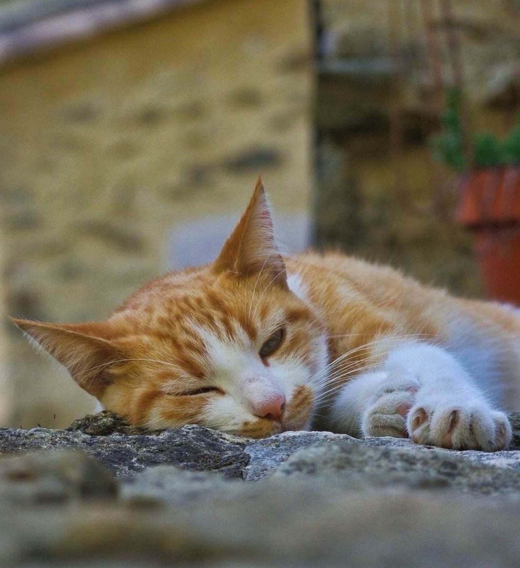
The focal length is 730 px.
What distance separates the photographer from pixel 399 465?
1.04 meters

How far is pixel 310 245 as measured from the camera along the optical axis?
13.9 feet

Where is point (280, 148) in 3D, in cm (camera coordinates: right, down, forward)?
(13, -88, 477)

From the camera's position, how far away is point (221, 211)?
486 cm

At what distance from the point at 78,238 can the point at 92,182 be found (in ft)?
1.33

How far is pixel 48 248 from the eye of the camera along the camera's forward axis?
524 cm

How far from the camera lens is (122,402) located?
188 centimetres

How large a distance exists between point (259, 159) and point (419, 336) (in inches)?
114

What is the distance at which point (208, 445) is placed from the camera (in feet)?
4.80

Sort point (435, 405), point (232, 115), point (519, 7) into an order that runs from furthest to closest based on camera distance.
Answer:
point (232, 115) > point (519, 7) > point (435, 405)

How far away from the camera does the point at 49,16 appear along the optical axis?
4.87 m

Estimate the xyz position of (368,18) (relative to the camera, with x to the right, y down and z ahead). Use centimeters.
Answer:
(59, -145, 402)

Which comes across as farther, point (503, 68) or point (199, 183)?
point (199, 183)

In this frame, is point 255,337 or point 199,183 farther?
point 199,183

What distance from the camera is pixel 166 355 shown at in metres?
1.81

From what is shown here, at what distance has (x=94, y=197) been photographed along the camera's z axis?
515 centimetres

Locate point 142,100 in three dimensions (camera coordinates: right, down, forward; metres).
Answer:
(-0.80, -1.25, 5.00)

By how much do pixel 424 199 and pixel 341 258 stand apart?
1740mm

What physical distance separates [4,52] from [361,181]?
8.86ft

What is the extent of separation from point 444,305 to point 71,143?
3.51m

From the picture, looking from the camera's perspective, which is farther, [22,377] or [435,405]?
[22,377]

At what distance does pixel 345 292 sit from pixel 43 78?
12.5 ft

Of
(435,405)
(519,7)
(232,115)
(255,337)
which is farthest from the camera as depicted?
(232,115)
